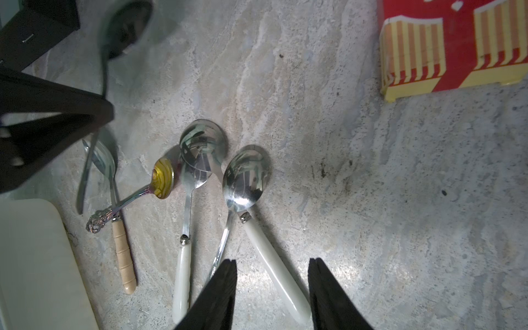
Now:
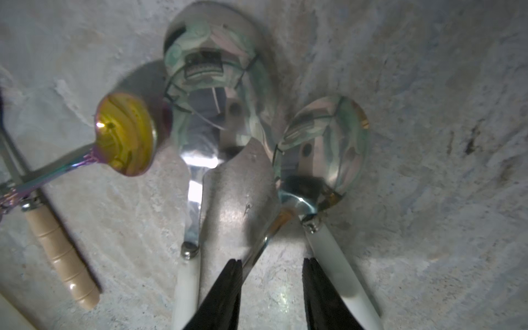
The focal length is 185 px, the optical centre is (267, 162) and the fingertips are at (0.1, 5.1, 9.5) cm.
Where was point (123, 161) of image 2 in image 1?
[160, 188]
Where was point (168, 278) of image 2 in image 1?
[176, 271]
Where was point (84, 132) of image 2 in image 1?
[147, 178]
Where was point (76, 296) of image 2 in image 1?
[124, 281]
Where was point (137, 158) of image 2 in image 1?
[166, 187]
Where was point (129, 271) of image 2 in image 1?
[155, 266]
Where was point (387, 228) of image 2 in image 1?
[294, 227]
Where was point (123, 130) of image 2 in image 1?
[162, 174]
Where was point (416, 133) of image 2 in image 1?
[294, 167]
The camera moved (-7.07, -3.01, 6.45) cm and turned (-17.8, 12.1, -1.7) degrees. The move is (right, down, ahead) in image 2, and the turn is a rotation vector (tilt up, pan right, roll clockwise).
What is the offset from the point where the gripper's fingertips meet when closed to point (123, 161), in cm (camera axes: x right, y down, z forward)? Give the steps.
Same point in image 1: (160, 188)
Lens distortion: small, but non-square pixels can throw off triangulation
Depth by eye ≈ 8.4 cm
Right of the camera = (x − centre x) × depth / focal length = (123 − 267) × 8.4 / 185 = -6.5 cm
Down from the camera = (y − centre y) × depth / focal length = (161 − 162) × 8.4 / 185 = 0.0 cm
From the fingertips = (right, down, depth) − fingertips = (-6.5, 0.0, 8.4) − (0.1, 5.1, 9.5) = (-6.6, -5.1, -1.1) cm
Between the fingers? no
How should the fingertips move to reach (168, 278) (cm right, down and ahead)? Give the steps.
Same point in image 1: (176, 271)
Lens distortion: small
Corrected for the turn = (176, 271) rotated by (17.8, -12.1, 1.7) degrees = (135, 209)
Disparity in y = 209 − 278 = -69 px
Pixels from centre = 209 − 162 = 47 px
Depth = (focal length × move down − pixels from centre × move ahead) / disparity = (185 × (-3.01) − 47 × 6.45) / (-69) = (-556.85 − 303.15) / (-69) = -860 / (-69) = 12.5 cm
Right of the camera ≈ -6.7 cm
Down from the camera ≈ 7.3 cm
From the fingertips = (right, down, depth) − fingertips = (-6.7, 7.3, 12.5) − (0.1, 5.1, 9.5) = (-6.8, 2.2, 3.0) cm
Between the fingers? no
